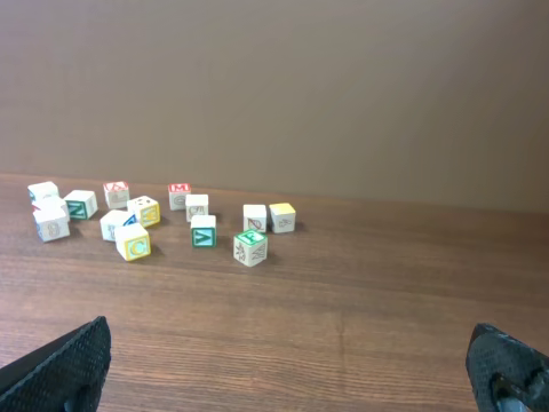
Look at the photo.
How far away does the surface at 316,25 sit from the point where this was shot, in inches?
Somewhere near 20.8 inches.
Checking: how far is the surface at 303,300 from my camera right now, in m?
It's roughly 0.392 metres from the lens.
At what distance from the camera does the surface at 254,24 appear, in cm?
It's 53.2 centimetres away.
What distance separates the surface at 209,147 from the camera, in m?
0.616 metres from the camera.
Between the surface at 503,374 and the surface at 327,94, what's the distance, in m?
That's roughly 0.535 metres.
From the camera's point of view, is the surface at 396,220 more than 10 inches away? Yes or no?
yes
